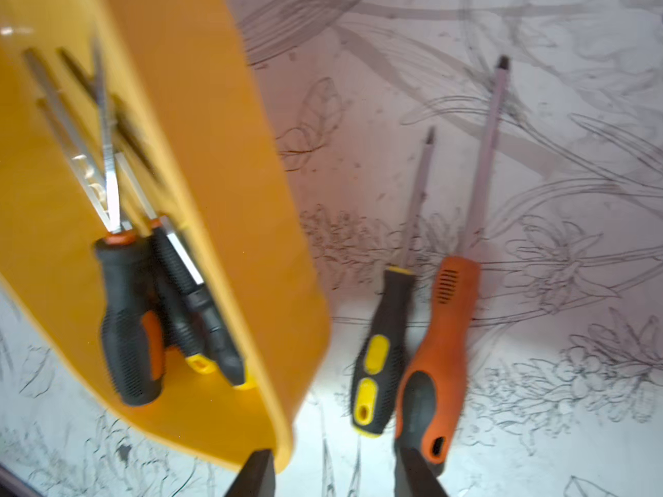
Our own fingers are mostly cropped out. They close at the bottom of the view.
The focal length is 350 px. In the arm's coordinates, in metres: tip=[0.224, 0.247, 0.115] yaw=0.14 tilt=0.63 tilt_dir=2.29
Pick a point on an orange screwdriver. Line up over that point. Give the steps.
Orange screwdriver: pixel (442, 339)
Going straight down, the gripper lands at: (396, 393)
Gap right in the image: about 0.022 m
Gap up in the image: about 0.026 m
Image right, in the arm's axes = (cos(yaw), sin(yaw)) = (cos(0.14), sin(0.14)) = (0.990, 0.140)
Image up, in the arm's axes = (-sin(yaw), cos(yaw)) = (-0.140, 0.990)
Move = gap right * image right + gap up * image up = 0.022 * (0.990, 0.140) + 0.026 * (-0.140, 0.990) = (0.018, 0.029) m
New position = tip + move = (0.224, 0.247) + (0.018, 0.029) = (0.242, 0.276) m
Length of the move = sqrt(0.018^2 + 0.029^2) = 0.034 m
Already lined up (within 0.02 m)? 0.034 >= 0.02, so no
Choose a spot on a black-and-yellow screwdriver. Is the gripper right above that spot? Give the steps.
Black-and-yellow screwdriver: pixel (381, 355)
Going straight down, the gripper lands at: (396, 393)
Gap right in the image: about -0.008 m
Gap up in the image: about 0.017 m
Image right, in the arm's axes = (cos(yaw), sin(yaw)) = (cos(0.14), sin(0.14)) = (0.990, 0.140)
Image up, in the arm's axes = (-sin(yaw), cos(yaw)) = (-0.140, 0.990)
Move = gap right * image right + gap up * image up = -0.008 * (0.990, 0.140) + 0.017 * (-0.140, 0.990) = (-0.010, 0.016) m
New position = tip + move = (0.224, 0.247) + (-0.010, 0.016) = (0.214, 0.263) m
Length of the move = sqrt((-0.010)^2 + 0.016^2) = 0.019 m
Lined up (within 0.02 m)? 0.019 < 0.02, so yes
